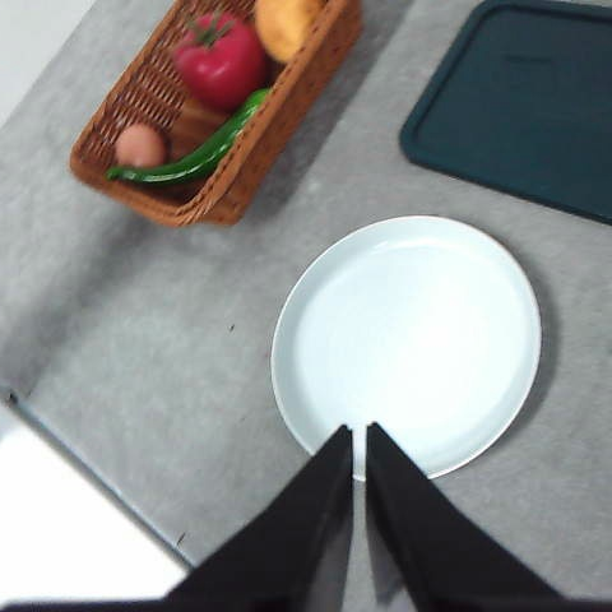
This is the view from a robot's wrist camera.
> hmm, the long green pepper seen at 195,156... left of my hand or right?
Left.
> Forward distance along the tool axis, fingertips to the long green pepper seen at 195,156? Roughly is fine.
Approx. 38 cm.
